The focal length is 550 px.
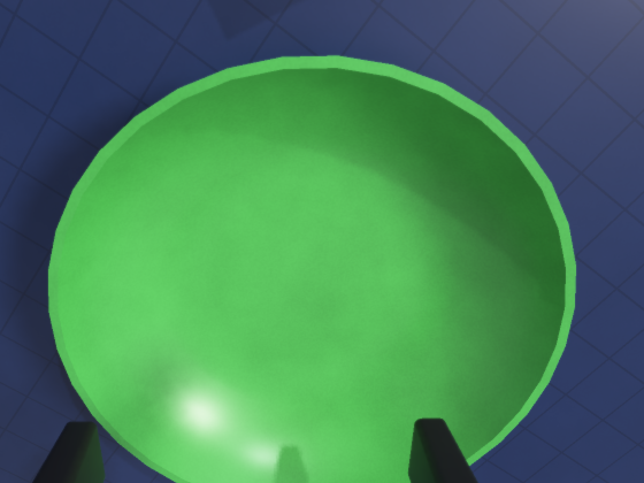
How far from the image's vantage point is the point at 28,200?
0.190 metres

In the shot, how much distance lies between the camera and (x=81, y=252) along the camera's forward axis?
16.9 cm

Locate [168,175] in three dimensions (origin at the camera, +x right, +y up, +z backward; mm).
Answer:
(-50, 21, -175)

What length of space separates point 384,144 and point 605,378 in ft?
0.467

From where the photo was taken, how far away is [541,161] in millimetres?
198

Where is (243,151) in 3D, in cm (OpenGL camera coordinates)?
(-2.6, 3.0, -17.9)

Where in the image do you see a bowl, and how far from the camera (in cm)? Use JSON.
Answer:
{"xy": [309, 281], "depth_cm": 20.6}

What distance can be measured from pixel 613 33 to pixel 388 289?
0.358ft

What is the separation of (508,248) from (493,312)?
0.026 m

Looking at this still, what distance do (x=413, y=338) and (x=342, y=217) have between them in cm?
5.8

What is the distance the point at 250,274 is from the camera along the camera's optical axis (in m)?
0.203

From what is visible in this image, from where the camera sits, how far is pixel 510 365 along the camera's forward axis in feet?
0.655

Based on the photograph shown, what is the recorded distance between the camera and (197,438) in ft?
0.688

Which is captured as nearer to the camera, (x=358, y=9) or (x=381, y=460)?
(x=358, y=9)

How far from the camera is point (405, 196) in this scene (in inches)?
7.61

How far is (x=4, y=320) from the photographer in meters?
0.209
